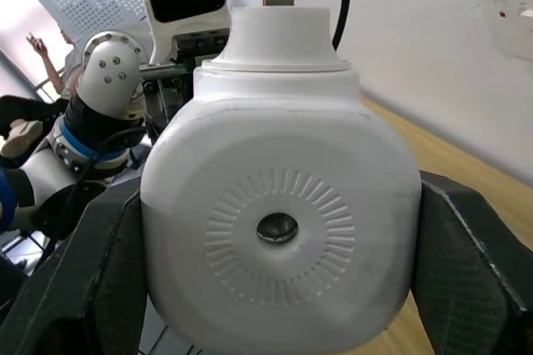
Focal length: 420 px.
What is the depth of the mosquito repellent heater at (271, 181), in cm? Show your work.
Actual span: about 5.5 cm
Edge pixels: (142, 181), (419, 181)
Span in the image = 419 - 142 = 277 px
Depth = focal length * actual span / span in the image = 420 * 5.5 / 277 = 8.3 cm
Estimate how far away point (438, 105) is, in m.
0.467
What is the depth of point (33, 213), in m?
0.351
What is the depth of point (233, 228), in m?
0.084
